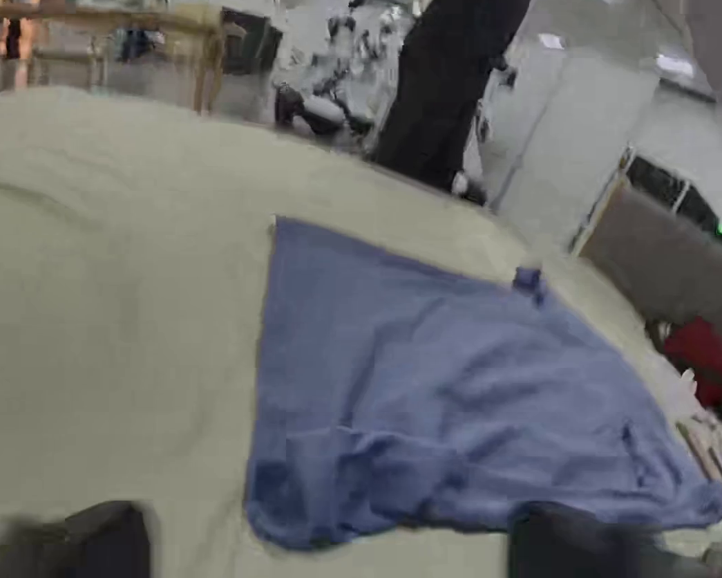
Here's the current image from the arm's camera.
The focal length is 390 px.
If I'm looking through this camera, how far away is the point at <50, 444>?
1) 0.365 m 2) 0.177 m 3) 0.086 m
2
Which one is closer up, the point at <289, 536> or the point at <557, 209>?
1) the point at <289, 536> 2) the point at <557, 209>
1
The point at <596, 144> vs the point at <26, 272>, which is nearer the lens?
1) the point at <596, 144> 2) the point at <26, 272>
2
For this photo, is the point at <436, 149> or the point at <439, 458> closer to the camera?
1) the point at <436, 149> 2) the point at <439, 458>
2
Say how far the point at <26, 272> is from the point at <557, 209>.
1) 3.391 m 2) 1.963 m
1
